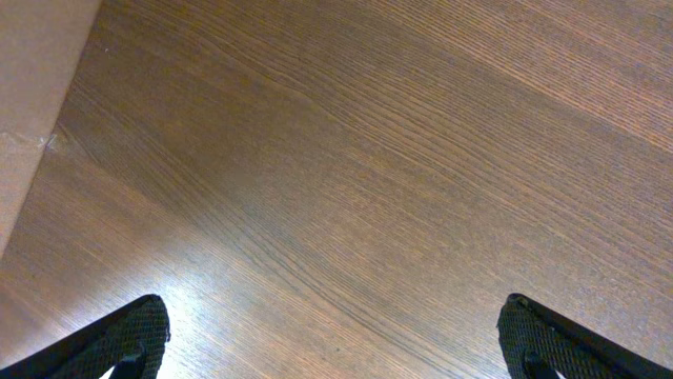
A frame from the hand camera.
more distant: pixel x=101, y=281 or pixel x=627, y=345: pixel x=101, y=281
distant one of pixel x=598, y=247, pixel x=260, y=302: pixel x=260, y=302
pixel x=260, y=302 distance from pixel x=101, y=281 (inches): 8.0
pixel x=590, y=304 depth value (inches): 11.7
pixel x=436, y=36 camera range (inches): 12.4
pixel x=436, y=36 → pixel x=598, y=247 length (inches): 9.3
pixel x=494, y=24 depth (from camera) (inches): 12.0
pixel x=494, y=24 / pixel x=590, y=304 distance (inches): 10.3
